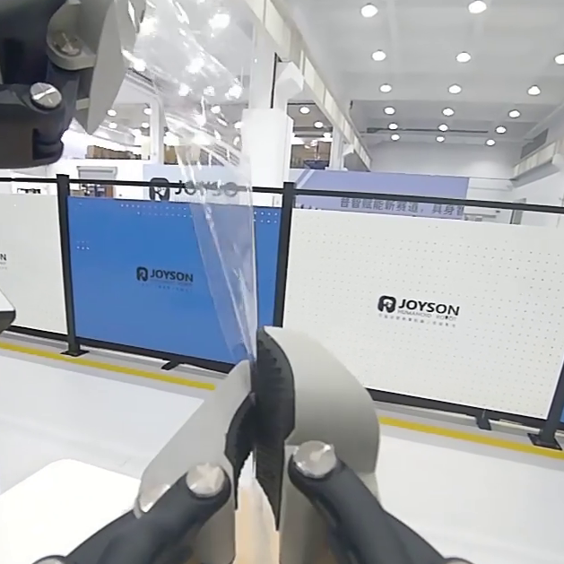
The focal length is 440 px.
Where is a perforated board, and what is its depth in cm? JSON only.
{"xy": [507, 285], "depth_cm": 210.9}
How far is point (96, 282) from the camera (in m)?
2.852
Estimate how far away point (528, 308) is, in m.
2.107
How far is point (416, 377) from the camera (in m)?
2.390
